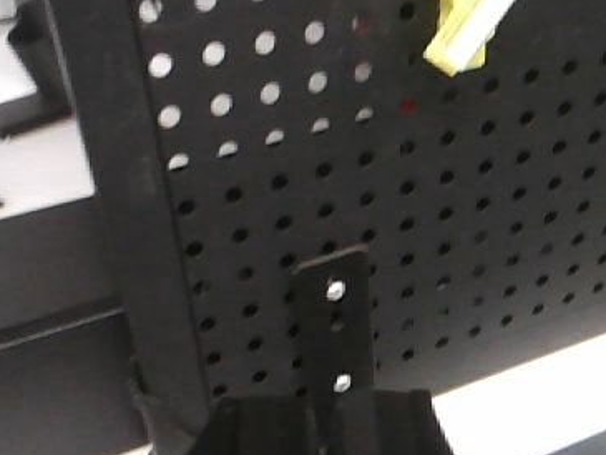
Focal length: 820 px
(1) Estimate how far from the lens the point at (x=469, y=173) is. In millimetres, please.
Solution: 296
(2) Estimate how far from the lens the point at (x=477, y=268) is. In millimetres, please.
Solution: 326
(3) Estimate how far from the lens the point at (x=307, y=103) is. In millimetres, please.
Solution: 258
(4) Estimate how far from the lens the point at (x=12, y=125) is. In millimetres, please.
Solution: 553
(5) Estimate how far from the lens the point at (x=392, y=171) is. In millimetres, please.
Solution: 283
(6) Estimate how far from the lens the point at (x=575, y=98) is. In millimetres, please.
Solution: 296
